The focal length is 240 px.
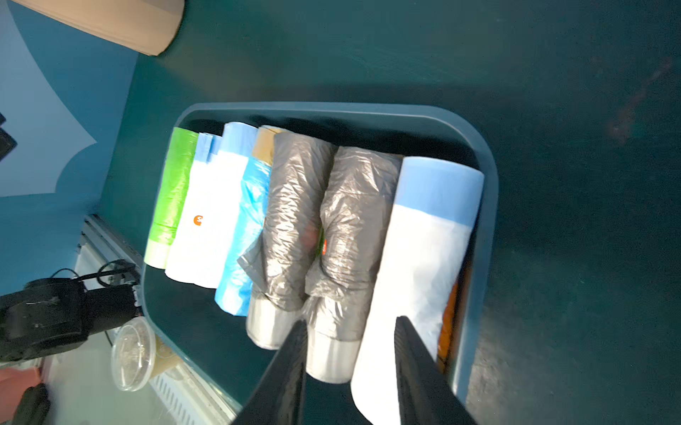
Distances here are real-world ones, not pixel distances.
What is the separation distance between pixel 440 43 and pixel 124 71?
0.641 metres

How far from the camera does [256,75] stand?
0.338 m

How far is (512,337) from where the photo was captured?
18.3 centimetres

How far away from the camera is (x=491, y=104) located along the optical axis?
204mm

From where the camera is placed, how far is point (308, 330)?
164 millimetres

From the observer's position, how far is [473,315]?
0.449 ft

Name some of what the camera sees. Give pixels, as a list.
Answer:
- pale blue band (438,191)

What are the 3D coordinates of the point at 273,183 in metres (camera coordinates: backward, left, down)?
(-0.180, 0.049, -0.014)

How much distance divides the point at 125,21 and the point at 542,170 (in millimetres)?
625

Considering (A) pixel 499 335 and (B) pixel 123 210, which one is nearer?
(A) pixel 499 335

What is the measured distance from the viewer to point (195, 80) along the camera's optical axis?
407mm

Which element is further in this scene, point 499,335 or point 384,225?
point 499,335

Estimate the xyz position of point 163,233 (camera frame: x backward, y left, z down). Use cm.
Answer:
(-25.9, 19.1, 3.1)

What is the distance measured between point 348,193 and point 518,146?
0.147m

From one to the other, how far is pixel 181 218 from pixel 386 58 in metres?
0.267

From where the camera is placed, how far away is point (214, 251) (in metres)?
0.223

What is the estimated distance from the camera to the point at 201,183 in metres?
0.243

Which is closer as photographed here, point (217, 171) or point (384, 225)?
point (384, 225)
